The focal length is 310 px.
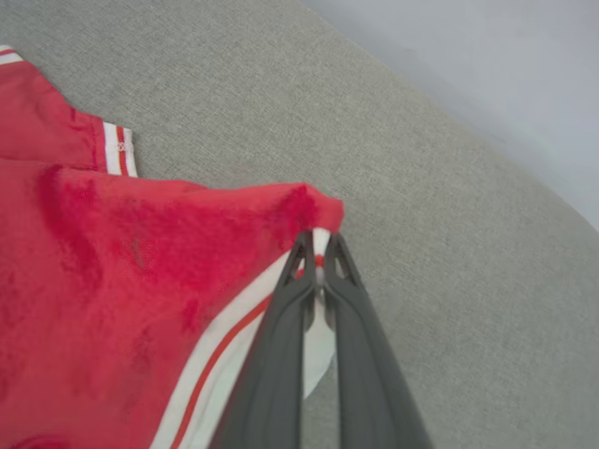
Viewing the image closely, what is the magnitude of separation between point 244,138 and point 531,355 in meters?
0.28

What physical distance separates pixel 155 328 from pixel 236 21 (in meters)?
0.22

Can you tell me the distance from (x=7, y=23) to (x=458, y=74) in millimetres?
424

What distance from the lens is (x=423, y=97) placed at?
0.26 meters

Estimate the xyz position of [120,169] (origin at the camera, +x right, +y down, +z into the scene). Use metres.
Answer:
(-0.103, -0.032, 0.179)

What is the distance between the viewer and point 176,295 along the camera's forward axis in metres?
0.16

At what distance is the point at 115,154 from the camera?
0.18 meters

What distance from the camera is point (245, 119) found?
0.21m

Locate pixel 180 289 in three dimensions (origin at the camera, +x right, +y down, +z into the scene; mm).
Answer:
(-62, 34, 162)

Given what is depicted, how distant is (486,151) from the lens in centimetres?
27.1

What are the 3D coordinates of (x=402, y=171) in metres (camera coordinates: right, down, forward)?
(0.080, -0.041, 0.233)

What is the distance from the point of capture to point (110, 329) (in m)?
0.15

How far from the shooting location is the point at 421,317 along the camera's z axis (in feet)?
0.70

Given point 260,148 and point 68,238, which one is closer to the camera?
point 68,238

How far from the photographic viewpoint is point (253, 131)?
8.23 inches

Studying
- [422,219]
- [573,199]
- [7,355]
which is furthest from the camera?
[573,199]

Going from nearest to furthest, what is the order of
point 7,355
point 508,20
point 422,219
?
point 7,355 → point 422,219 → point 508,20

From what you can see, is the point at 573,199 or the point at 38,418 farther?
the point at 573,199

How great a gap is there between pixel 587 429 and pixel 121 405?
1.166ft

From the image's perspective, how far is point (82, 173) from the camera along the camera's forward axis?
0.16 meters

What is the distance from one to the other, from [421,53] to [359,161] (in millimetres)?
242

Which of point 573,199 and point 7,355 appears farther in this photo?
point 573,199

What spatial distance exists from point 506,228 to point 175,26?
30.3cm
